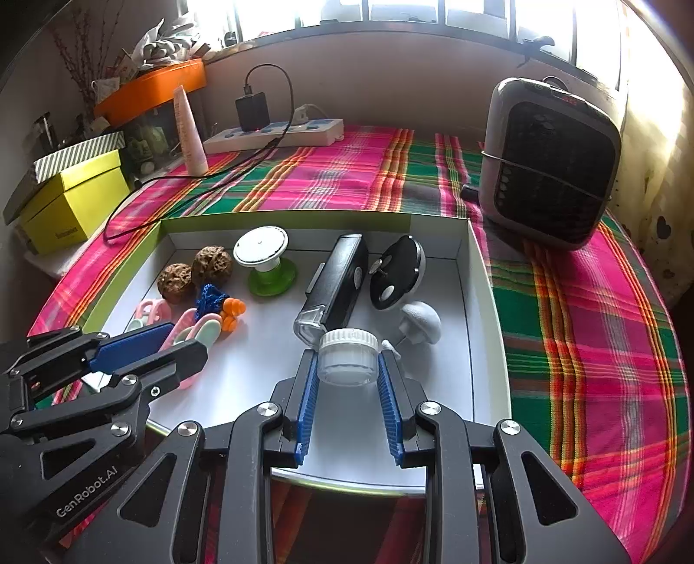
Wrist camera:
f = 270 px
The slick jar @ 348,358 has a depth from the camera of 4.2in.
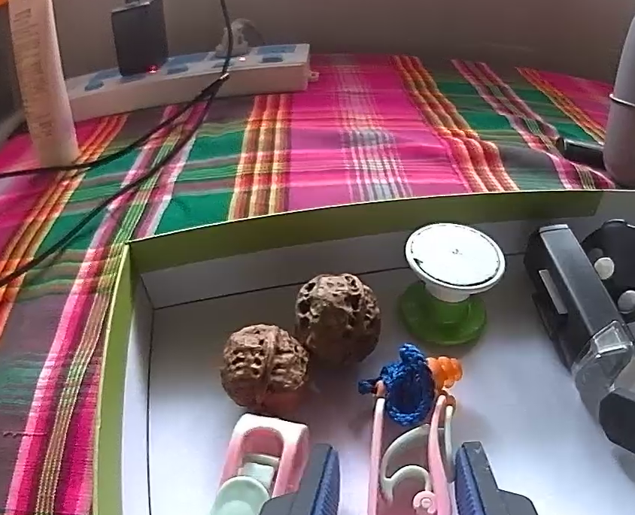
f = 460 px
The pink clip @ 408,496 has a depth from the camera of 4.1in.
